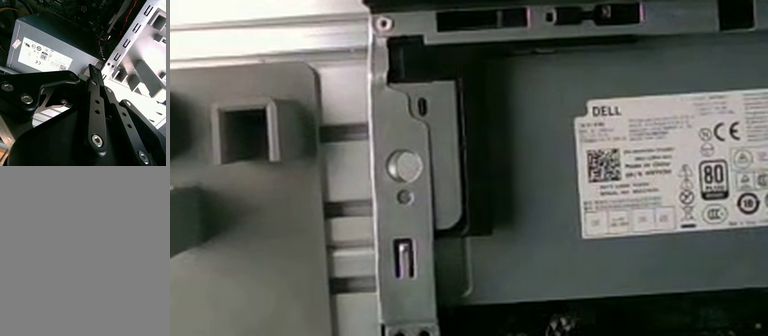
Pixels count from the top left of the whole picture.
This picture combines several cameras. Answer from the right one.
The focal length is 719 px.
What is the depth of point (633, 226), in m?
0.220
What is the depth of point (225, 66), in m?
0.371
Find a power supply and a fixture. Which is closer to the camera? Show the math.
Power supply: at (676, 222), depth ~ 22.0 cm
Fixture: at (280, 242), depth ~ 36.8 cm
Compare the depths: 22.0 < 36.8
Answer: power supply
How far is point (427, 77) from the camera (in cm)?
20.9
